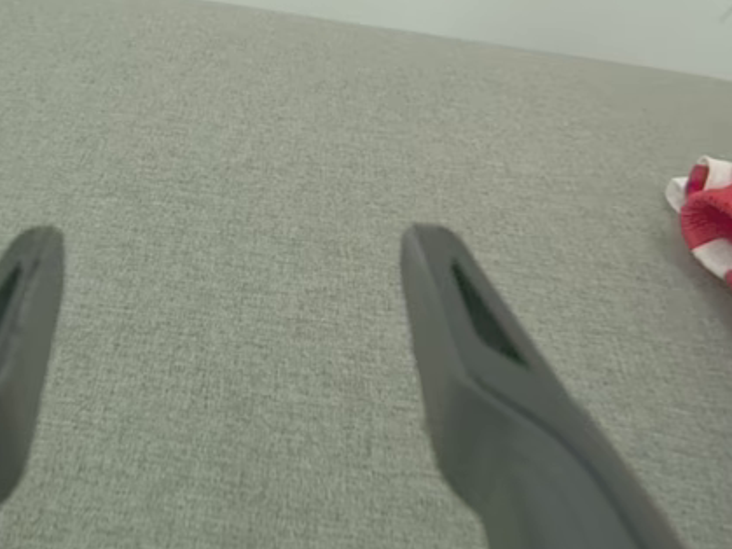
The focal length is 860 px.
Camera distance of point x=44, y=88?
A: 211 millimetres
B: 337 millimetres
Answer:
B
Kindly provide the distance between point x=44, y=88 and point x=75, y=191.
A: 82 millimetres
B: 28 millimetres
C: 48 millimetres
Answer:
A
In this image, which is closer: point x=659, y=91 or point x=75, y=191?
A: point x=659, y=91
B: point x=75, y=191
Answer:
B
